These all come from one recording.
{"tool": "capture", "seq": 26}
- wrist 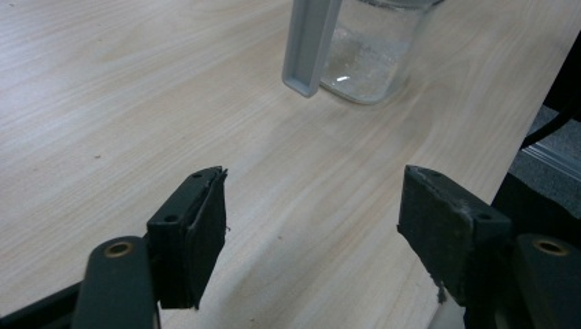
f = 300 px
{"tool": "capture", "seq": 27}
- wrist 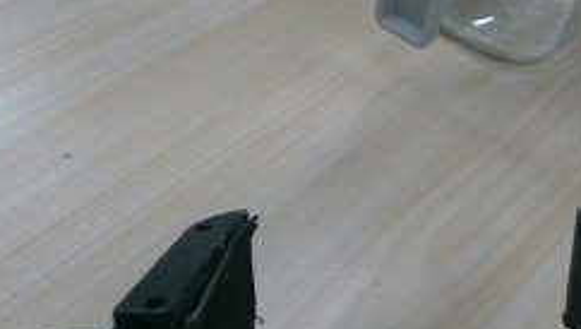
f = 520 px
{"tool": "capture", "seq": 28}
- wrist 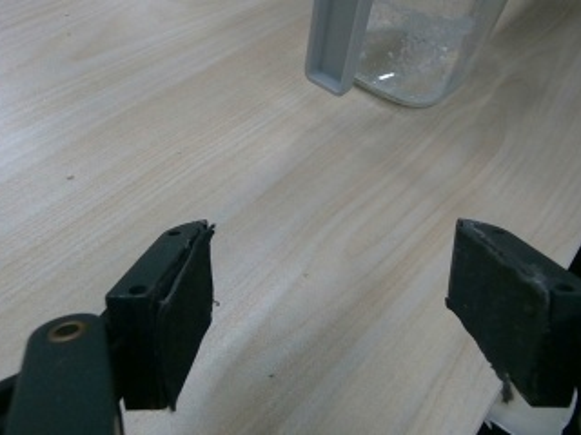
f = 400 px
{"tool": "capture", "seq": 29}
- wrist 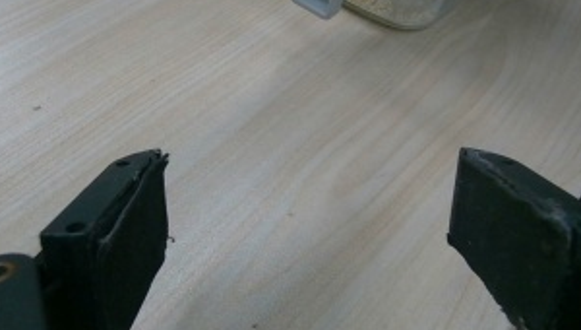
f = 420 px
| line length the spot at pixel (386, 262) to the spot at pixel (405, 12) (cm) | 11.5 |
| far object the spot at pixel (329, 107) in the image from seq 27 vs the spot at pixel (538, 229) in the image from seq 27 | spot at pixel (329, 107) in the image from seq 27 |
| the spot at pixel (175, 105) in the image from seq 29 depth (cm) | 16.3 |
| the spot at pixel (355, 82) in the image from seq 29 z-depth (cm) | 17.9 |
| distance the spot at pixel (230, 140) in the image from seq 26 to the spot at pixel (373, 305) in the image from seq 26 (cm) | 11.2 |
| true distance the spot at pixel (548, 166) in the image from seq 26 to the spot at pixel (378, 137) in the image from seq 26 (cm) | 117.1 |
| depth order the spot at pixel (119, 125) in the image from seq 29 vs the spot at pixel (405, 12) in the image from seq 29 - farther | spot at pixel (405, 12) in the image from seq 29 |
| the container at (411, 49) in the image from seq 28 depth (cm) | 18.3 |
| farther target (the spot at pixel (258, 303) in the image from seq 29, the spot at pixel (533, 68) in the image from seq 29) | spot at pixel (533, 68) in the image from seq 29 |
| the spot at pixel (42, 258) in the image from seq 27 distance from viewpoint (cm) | 15.3 |
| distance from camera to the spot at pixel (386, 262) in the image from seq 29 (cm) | 13.8 |
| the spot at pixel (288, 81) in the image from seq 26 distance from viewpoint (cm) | 16.7 |
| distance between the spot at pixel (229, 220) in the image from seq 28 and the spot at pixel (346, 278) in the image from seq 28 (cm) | 5.1 |
